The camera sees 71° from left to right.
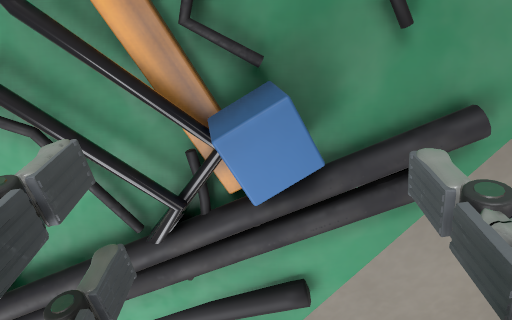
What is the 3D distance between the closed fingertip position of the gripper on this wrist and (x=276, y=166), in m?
0.057

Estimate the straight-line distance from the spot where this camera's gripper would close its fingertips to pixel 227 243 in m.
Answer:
0.138

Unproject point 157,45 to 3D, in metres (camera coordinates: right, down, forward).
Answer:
(-0.061, -0.071, 0.221)

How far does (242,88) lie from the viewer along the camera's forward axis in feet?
0.794

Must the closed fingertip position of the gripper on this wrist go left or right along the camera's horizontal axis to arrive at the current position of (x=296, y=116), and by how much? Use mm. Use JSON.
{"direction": "right", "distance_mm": 23}

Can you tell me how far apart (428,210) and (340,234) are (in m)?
0.173

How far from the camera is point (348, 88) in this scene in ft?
0.794

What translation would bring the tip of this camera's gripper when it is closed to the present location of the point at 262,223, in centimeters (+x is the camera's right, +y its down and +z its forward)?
(0.6, 3.4, 11.7)

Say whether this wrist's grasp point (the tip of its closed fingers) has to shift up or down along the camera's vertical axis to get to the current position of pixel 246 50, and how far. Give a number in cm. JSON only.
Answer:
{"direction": "up", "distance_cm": 8.1}

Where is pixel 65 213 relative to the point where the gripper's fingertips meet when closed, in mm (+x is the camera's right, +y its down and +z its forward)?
(-67, 5, -26)

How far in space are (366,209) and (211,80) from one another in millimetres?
143

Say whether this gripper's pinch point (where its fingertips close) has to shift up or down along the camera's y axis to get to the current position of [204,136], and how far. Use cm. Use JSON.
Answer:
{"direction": "up", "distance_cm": 3.0}

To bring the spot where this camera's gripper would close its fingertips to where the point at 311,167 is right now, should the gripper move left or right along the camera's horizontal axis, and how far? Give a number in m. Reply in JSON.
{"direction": "right", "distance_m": 0.034}

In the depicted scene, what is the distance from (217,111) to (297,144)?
66mm

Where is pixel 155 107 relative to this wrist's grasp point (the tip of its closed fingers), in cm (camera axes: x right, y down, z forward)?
(-6.2, -4.7, 7.1)

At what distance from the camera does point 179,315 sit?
0.343m

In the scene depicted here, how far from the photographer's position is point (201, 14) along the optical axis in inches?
8.67

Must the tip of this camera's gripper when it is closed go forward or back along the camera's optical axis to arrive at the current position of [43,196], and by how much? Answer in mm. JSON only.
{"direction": "back", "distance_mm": 35}

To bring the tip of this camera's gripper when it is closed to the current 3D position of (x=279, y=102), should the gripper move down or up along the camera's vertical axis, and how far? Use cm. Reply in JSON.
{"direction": "up", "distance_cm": 4.5}

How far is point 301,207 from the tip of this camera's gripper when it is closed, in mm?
114
